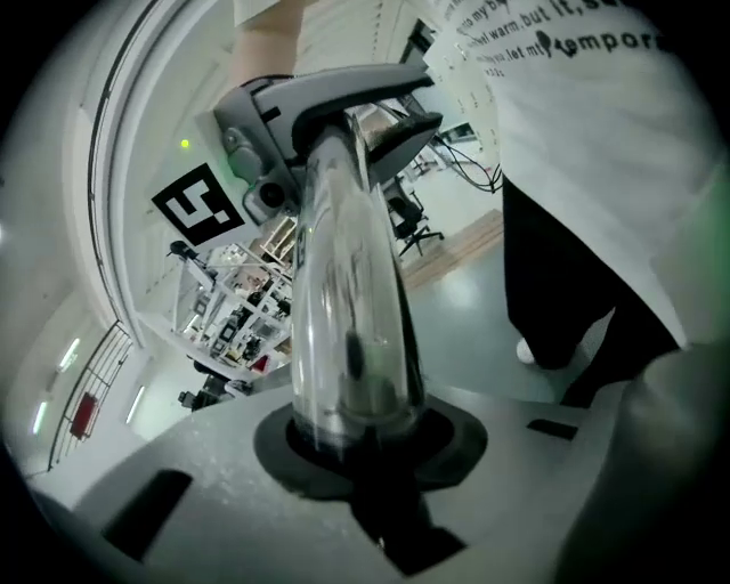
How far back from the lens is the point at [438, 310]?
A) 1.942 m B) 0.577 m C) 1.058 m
C) 1.058 m
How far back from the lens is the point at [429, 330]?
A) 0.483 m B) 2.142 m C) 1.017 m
C) 1.017 m
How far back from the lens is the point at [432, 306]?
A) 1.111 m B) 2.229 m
A) 1.111 m
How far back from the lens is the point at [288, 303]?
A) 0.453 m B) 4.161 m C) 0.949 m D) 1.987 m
D) 1.987 m
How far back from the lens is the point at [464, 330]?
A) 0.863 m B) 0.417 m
A) 0.863 m
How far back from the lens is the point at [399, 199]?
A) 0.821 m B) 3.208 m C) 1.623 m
C) 1.623 m
